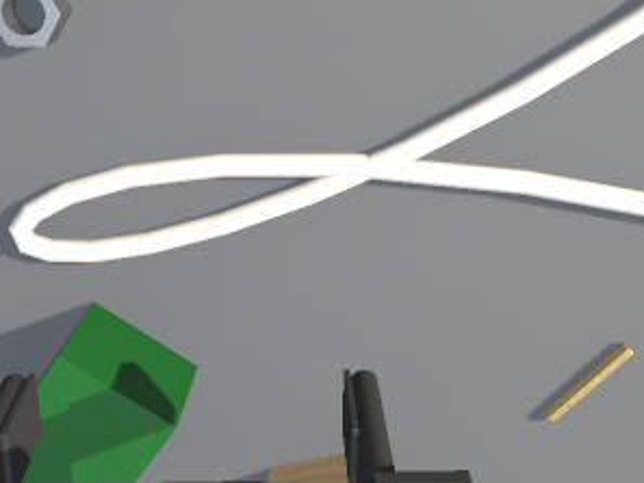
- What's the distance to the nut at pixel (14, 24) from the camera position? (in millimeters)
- Depth: 194 mm.
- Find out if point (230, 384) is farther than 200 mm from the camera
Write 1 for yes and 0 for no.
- 1
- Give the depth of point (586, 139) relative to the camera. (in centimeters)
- It's 20.5 cm away.
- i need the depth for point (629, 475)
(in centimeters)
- Looks like 24.6 cm.
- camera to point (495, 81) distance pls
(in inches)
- Point (495, 81) sits about 7.9 in away.
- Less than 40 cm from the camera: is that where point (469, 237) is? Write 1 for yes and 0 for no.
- 1
